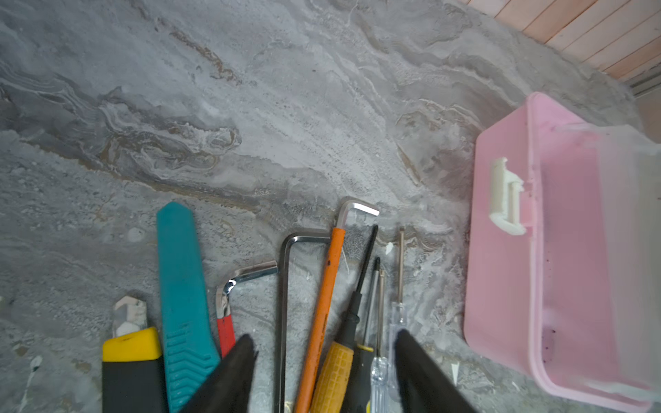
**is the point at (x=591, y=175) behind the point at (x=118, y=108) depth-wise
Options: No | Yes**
Yes

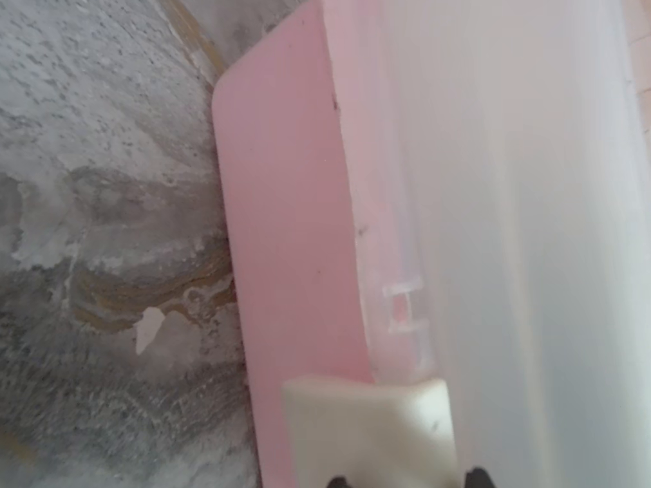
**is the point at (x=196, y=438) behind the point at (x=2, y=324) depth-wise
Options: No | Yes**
Yes

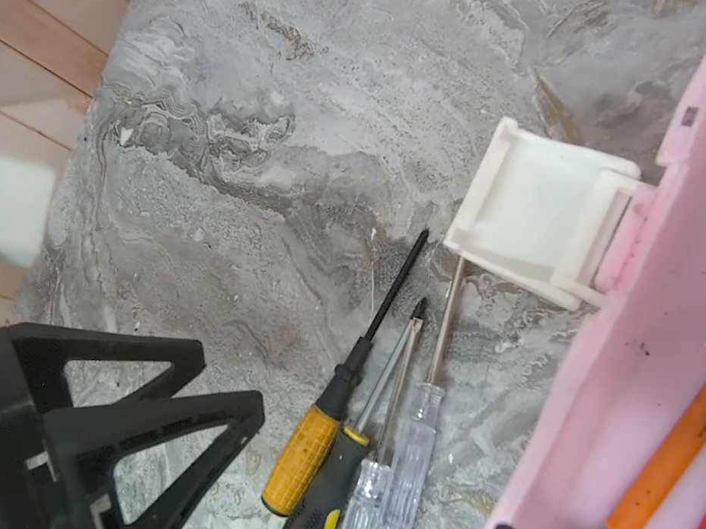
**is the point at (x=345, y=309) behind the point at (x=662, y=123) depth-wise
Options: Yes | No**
Yes

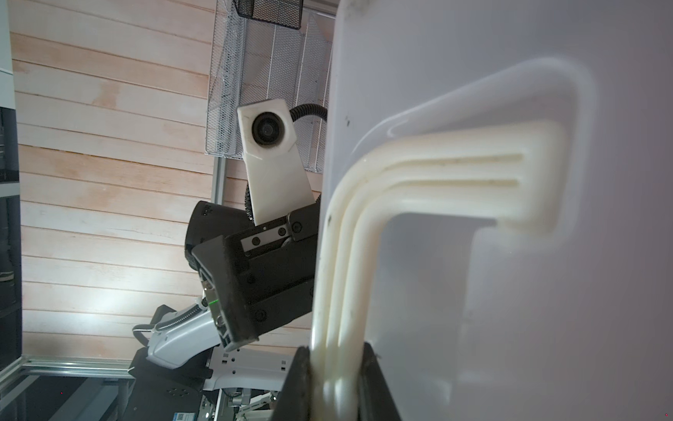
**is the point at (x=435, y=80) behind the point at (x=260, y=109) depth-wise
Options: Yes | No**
No

